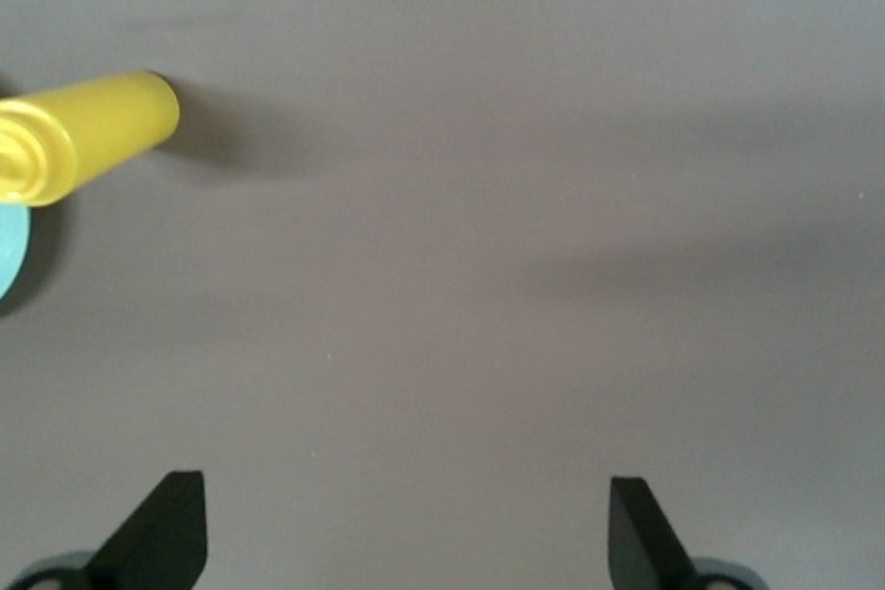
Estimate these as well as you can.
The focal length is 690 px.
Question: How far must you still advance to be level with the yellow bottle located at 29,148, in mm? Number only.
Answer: 141

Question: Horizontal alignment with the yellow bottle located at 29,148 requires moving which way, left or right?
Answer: left

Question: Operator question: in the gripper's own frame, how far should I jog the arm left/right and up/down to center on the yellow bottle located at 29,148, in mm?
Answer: 172 left, then 83 up

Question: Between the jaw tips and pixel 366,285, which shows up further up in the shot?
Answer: pixel 366,285

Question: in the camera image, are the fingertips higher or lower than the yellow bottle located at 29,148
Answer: lower

